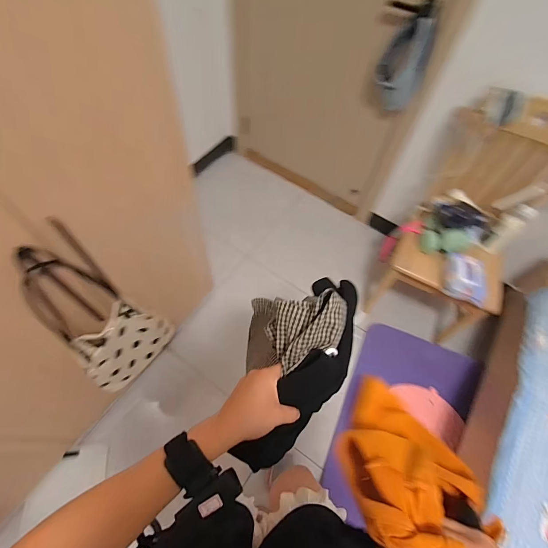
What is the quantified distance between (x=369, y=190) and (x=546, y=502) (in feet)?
4.15

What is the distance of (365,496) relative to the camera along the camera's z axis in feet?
1.03

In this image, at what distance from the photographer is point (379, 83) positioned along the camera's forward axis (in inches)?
46.05

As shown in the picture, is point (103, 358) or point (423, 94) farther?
point (423, 94)

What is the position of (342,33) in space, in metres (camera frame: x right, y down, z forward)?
(0.271, -0.952, 1.245)

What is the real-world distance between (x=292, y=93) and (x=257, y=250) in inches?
30.68

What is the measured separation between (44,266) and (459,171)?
1332 mm

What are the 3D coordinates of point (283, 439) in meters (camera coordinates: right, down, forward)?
(0.013, 0.244, 0.464)

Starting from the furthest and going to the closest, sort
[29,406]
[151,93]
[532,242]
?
[532,242]
[29,406]
[151,93]

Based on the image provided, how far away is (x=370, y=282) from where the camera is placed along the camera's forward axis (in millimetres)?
1554

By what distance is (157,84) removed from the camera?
28.93 inches

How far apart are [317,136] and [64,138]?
123.6cm

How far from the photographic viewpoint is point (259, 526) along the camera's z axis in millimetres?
625

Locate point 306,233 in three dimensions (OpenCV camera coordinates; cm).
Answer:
(16.8, -21.3, 164.8)

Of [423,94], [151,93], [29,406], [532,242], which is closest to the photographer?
[151,93]

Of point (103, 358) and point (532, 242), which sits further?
point (532, 242)

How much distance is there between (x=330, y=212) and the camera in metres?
1.66

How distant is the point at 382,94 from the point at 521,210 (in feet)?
2.15

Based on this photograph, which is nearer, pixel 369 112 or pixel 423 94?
pixel 423 94

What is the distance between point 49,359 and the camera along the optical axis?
3.441 ft

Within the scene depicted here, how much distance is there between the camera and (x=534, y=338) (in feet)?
3.37

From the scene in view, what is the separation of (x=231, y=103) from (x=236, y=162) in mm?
299

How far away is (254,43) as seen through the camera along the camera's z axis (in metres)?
1.42
